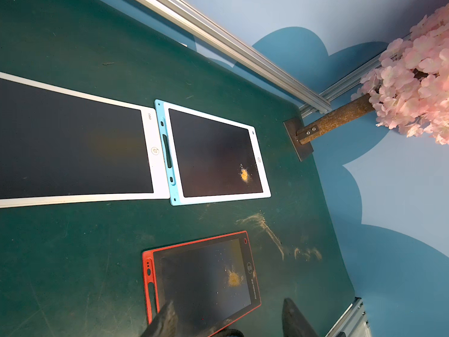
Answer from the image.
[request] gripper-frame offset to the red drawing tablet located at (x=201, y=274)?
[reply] 45 mm to the left, 185 mm down, 173 mm forward
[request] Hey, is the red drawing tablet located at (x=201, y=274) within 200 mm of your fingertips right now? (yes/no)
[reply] No
